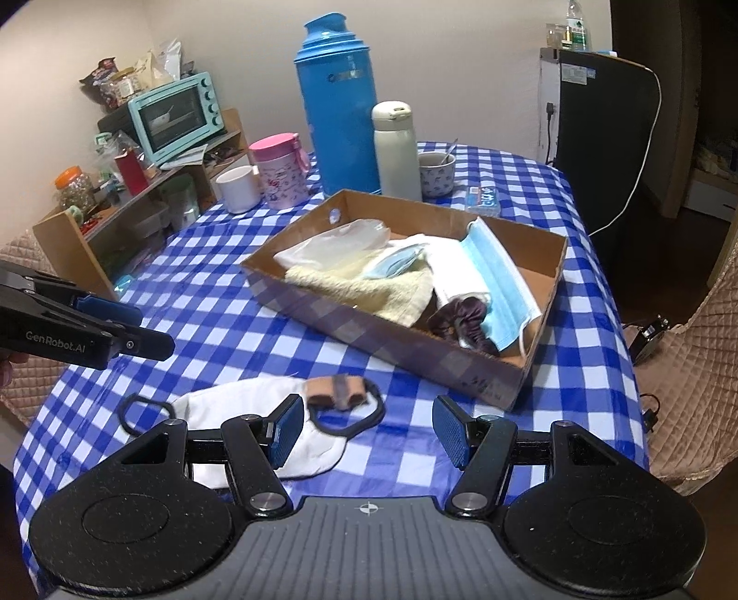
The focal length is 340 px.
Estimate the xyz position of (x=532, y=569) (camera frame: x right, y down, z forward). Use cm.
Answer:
(2.5, 3.8, 3.8)

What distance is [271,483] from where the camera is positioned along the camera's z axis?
0.206ft

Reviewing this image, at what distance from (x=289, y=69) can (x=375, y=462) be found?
1.377 meters

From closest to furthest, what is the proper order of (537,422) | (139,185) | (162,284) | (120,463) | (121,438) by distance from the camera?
(120,463) → (537,422) → (121,438) → (162,284) → (139,185)

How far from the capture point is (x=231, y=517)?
51 millimetres

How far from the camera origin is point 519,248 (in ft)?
1.310

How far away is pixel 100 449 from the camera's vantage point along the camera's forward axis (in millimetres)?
299

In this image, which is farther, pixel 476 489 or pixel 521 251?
pixel 521 251

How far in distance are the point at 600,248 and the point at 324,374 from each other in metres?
0.950

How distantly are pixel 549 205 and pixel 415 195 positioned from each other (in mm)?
245

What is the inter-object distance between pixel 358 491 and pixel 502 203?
508mm

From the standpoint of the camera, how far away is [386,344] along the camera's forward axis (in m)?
0.321

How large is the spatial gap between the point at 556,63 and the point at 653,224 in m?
1.804

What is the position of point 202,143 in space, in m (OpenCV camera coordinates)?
(-0.690, -0.731, 1.183)

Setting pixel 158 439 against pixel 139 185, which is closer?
pixel 158 439

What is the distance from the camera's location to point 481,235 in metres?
0.392

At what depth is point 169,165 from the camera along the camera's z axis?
100.3cm

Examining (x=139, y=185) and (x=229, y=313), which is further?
(x=139, y=185)

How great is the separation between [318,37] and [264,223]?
13.66 inches

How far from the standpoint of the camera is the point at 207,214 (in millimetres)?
710

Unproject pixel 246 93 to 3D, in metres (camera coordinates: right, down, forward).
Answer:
(-0.508, -0.943, 1.154)

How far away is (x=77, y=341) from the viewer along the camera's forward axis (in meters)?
0.127

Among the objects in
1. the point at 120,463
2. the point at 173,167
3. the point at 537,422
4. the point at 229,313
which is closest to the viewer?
the point at 120,463
